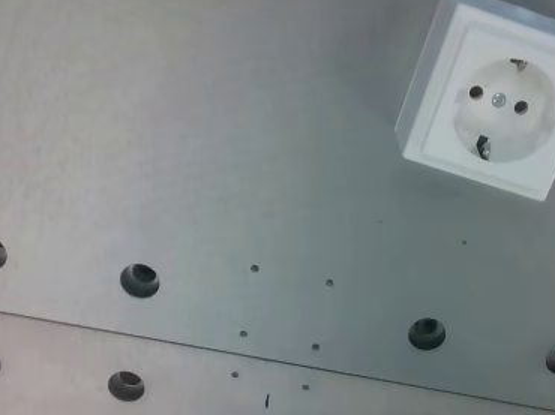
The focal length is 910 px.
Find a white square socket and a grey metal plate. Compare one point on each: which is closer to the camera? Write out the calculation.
White square socket: pixel (506, 78), depth: about 35.0 cm
Grey metal plate: pixel (176, 105), depth: about 39.4 cm
Compare the depths: 35.0 < 39.4
Closer: white square socket
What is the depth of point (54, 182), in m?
0.411
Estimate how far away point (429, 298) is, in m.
0.437
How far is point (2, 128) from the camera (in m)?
0.400
